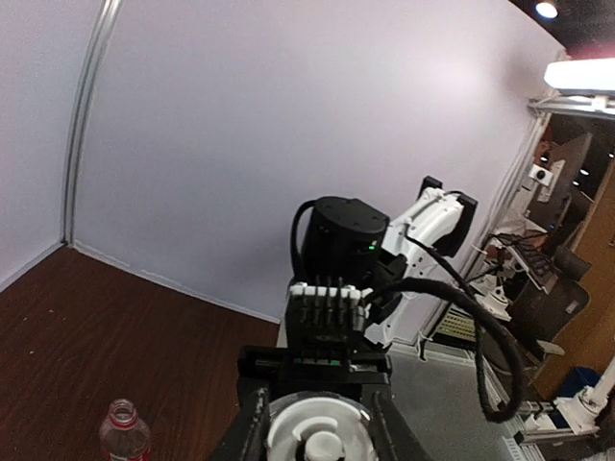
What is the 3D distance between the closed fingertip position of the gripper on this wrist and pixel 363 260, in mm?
150

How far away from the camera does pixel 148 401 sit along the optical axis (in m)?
0.42

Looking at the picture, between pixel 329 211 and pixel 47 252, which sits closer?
pixel 329 211

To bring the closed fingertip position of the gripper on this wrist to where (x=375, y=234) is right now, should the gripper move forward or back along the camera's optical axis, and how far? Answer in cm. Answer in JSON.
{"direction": "forward", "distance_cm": 13.4}

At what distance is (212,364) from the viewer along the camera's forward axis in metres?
0.55

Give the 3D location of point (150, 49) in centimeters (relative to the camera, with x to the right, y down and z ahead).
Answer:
(-36.8, -42.4, 56.7)

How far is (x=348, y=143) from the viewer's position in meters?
0.66

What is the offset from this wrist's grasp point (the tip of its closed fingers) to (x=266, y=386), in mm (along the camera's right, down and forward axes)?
(-31, 34, 86)

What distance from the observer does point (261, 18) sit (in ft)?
1.83

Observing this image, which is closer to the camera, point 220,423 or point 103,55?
point 220,423

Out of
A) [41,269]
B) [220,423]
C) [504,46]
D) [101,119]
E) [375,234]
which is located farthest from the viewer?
[101,119]

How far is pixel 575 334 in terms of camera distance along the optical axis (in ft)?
5.79

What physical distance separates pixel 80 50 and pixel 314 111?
543 mm

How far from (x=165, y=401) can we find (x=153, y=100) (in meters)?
0.61

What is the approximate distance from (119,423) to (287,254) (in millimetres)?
537

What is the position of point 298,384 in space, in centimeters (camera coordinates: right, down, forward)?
(-1.1, 8.6, 17.9)

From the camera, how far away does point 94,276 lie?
1.990ft

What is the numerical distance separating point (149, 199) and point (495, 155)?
825 millimetres

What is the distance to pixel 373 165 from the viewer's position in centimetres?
67.8

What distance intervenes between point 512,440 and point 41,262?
3.949ft

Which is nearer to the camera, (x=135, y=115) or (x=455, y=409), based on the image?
(x=135, y=115)

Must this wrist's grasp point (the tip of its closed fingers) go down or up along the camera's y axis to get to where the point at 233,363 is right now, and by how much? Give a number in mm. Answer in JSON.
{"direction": "down", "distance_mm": 182}

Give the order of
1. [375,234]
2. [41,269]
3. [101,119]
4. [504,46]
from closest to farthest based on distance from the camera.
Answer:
[375,234]
[41,269]
[504,46]
[101,119]

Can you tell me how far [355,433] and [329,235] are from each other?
0.16m

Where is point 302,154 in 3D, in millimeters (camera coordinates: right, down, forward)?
(-30, -183, 667)

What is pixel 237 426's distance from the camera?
0.07m

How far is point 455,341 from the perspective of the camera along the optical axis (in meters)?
0.96
